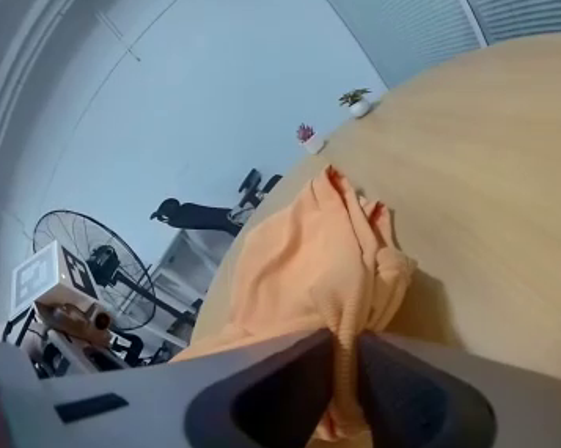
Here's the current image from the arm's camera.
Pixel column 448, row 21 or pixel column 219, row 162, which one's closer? pixel column 448, row 21
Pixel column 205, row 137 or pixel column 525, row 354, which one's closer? pixel column 525, row 354
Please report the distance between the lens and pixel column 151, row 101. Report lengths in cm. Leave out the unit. 185
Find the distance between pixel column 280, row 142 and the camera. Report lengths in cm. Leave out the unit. 196
